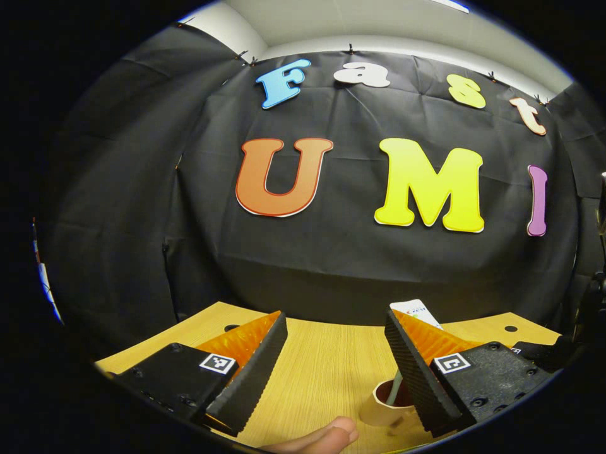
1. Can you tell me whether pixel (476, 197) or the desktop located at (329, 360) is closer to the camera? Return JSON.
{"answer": "desktop located at (329, 360)"}
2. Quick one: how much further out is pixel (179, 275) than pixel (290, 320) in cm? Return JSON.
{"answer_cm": 8.4}
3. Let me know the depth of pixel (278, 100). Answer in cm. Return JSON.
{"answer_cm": 63.1}
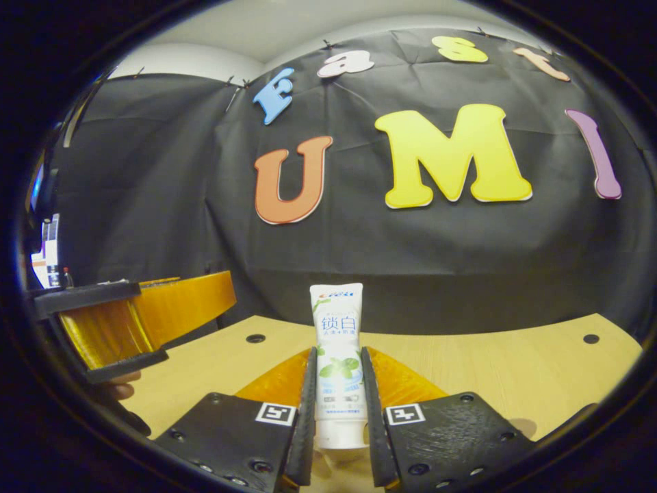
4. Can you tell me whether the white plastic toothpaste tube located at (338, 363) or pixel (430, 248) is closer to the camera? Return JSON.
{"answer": "white plastic toothpaste tube located at (338, 363)"}
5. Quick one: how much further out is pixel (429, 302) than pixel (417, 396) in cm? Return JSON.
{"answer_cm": 36.3}
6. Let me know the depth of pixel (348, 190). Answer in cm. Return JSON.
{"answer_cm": 53.5}
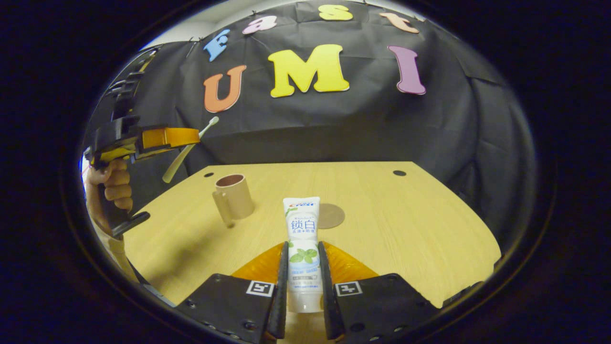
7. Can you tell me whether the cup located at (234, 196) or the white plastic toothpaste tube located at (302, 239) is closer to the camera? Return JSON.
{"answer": "white plastic toothpaste tube"}
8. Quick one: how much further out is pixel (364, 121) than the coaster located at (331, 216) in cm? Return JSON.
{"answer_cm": 21.5}
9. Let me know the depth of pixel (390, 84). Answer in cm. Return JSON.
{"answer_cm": 42.1}
